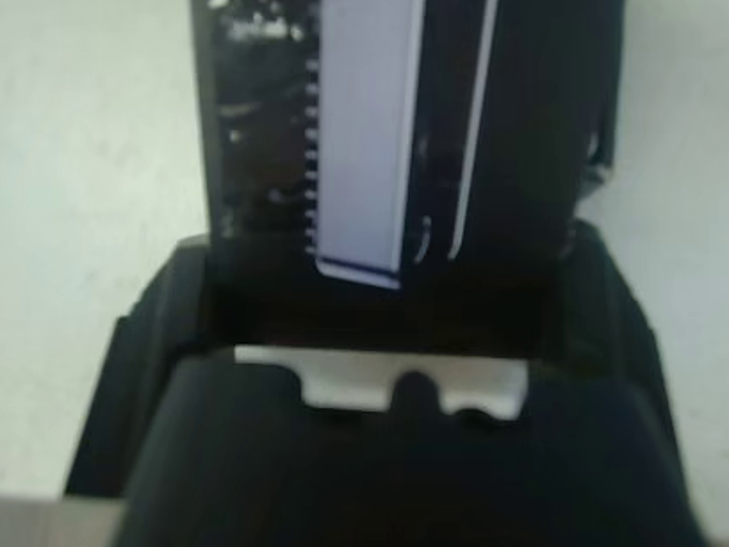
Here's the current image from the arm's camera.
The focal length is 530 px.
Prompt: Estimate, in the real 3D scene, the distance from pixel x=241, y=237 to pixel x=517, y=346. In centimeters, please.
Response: Straight line: 5.1 cm.

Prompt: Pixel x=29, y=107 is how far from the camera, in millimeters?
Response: It's 117 mm away.

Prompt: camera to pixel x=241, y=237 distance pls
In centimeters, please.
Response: It's about 8.5 cm away.

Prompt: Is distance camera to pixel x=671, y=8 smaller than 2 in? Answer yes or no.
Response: no

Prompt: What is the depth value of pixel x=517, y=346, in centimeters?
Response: It's 9.2 cm away.

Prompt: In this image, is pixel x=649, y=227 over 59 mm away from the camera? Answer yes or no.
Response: yes

